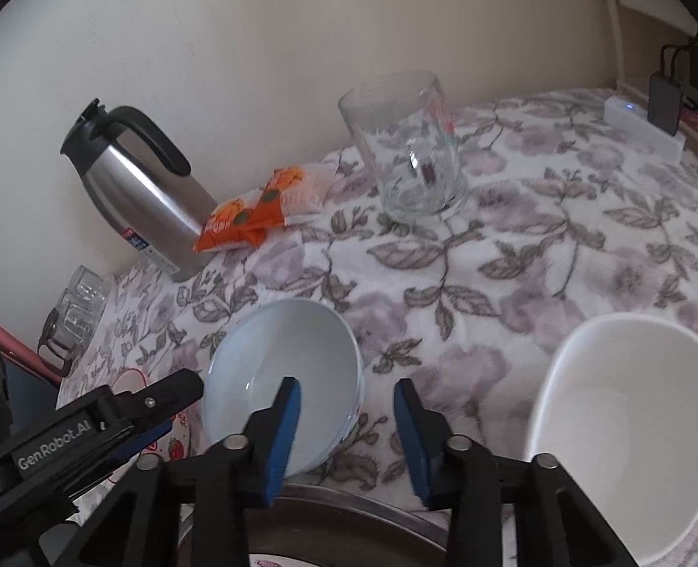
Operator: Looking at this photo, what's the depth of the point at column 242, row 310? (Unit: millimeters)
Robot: It's roughly 283 mm from the lens.
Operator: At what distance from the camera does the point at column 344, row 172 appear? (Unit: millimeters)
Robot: About 350 mm.
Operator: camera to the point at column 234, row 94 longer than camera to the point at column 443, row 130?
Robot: yes
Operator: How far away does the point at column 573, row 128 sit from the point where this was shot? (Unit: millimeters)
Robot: Close to 242 mm.
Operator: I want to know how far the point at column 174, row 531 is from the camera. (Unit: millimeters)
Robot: Depth: 48 mm.
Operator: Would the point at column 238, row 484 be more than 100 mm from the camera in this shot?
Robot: no
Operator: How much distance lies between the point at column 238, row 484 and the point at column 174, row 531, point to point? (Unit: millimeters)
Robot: roughly 25 mm
